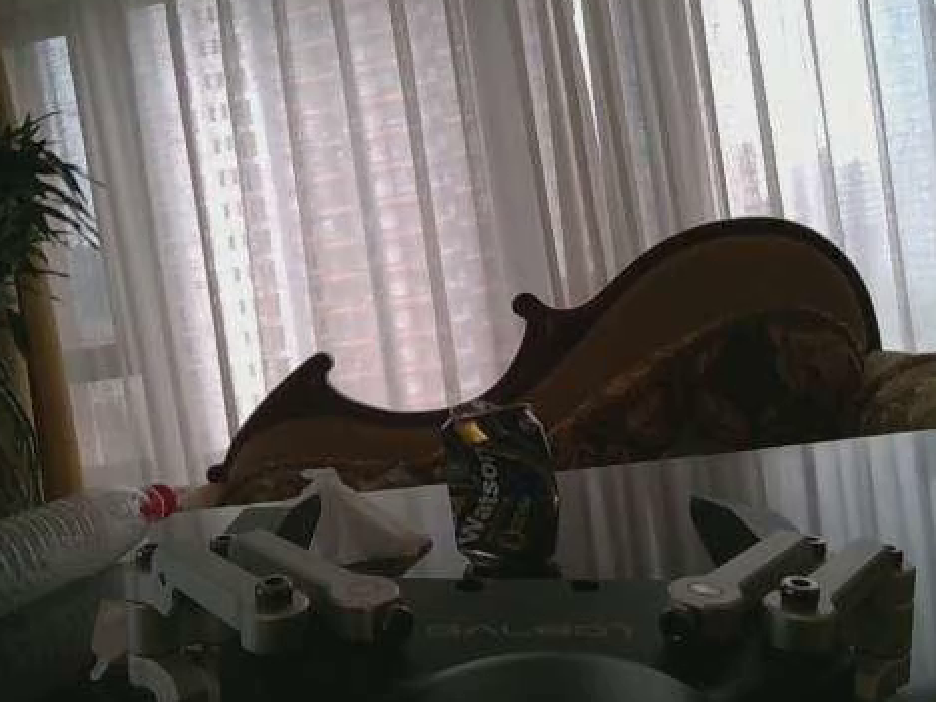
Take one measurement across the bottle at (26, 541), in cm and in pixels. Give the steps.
True size ≈ 5.6 cm
Endpoints: (14, 515), (49, 589)
Size in the image = √((49 − 14)² + (589 − 515)²) = 82 px
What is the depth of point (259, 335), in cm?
263.8
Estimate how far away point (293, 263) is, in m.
2.610
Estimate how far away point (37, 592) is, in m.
0.522
